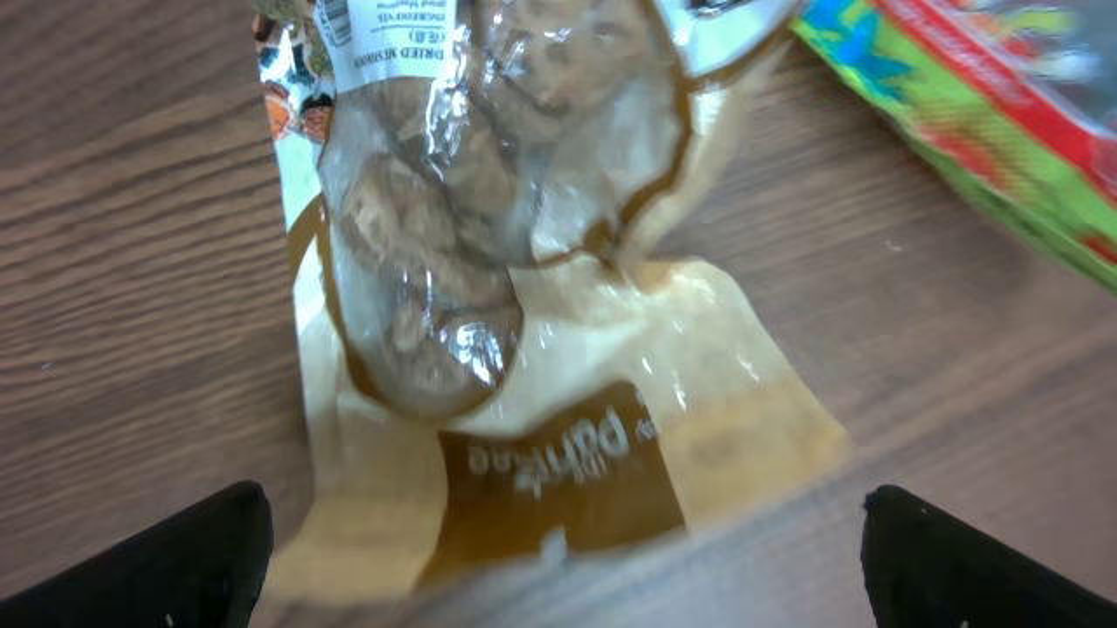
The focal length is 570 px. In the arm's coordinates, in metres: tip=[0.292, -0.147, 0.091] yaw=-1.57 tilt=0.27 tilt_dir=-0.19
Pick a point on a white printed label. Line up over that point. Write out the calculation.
White printed label: pixel (386, 35)
Spot straight below the gripper: (544, 383)
Error right in the image ≈ -0.038 m
Error up in the image ≈ 0.090 m
Image right, in the arm's axes = (cos(yaw), sin(yaw)) = (cos(-1.57), sin(-1.57)) = (0.001, -1.000)
Image up, in the arm's axes = (-sin(yaw), cos(yaw)) = (1.000, 0.001)
Move = error right × image right + error up × image up = -0.038 × (0.001, -1.000) + 0.090 × (1.000, 0.001) = (0.090, 0.038) m
Target = tip + move = (0.292, -0.147) + (0.090, 0.038) = (0.382, -0.109) m
Length of the move = √(0.090² + 0.038²) = 0.098 m
Lined up to begin with (within 0.02 m)? 0.098 ≥ 0.02, so no
